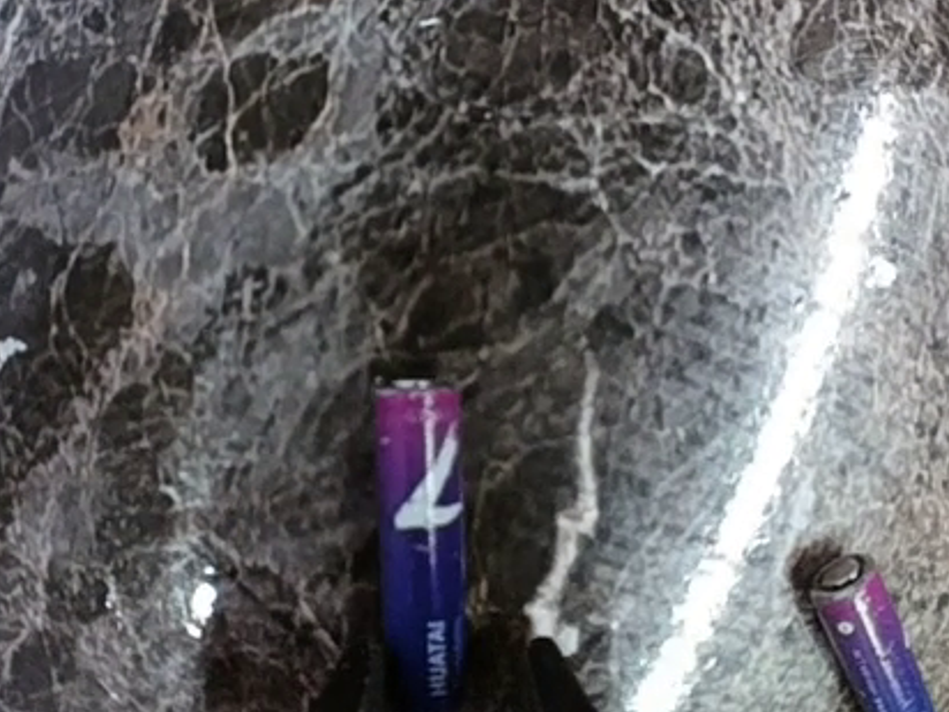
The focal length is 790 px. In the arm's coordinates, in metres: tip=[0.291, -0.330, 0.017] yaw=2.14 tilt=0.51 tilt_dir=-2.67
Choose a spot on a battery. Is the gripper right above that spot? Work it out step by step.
Battery: at (855, 607)
Going straight down, the gripper lands at: (451, 662)
Gap right in the image ~ 0.054 m
Gap up in the image ~ 0.006 m
Image right, in the arm's axes = (cos(yaw), sin(yaw)) = (cos(2.14), sin(2.14)) = (-0.539, 0.842)
Image up, in the arm's axes = (-sin(yaw), cos(yaw)) = (-0.842, -0.539)
Move = gap right * image right + gap up * image up = 0.054 * (-0.539, 0.842) + 0.006 * (-0.842, -0.539) = (-0.034, 0.042) m
New position = tip + move = (0.291, -0.330) + (-0.034, 0.042) = (0.257, -0.288) m
Length of the move = sqrt((-0.034)**2 + 0.042**2) = 0.054 m
Lined up (within 0.02 m)? 0.054 >= 0.02, so no
